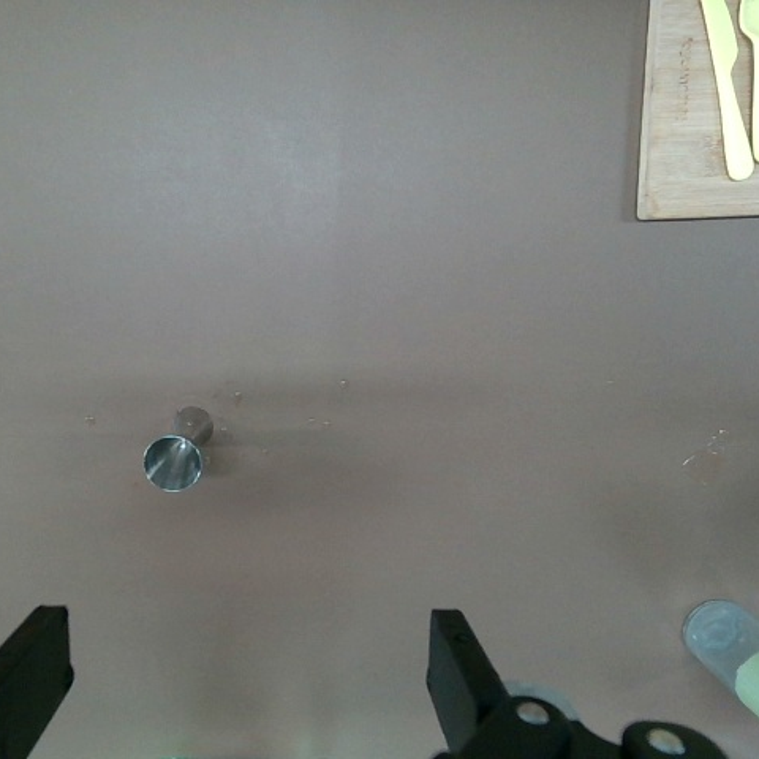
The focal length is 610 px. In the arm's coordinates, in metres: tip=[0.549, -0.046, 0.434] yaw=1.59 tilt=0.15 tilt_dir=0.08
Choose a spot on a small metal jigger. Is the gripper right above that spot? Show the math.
Small metal jigger: pixel (171, 462)
Going straight down, the gripper lands at: (276, 343)
Error right in the picture ~ -0.088 m
Error up in the picture ~ -0.080 m
Picture right, in the arm's axes = (cos(yaw), sin(yaw)) = (cos(1.59), sin(1.59)) = (-0.019, 1.000)
Picture up, in the arm's axes = (-sin(yaw), cos(yaw)) = (-1.000, -0.019)
Move = error right * picture right + error up * picture up = -0.088 * (-0.019, 1.000) + (-0.080) * (-1.000, -0.019) = (0.082, -0.086) m
New position = tip + move = (0.549, -0.046) + (0.082, -0.086) = (0.631, -0.132) m
Distance to move = sqrt(0.082**2 + (-0.086)**2) = 0.119 m
Lined up (within 0.02 m)? 0.119 >= 0.02, so no
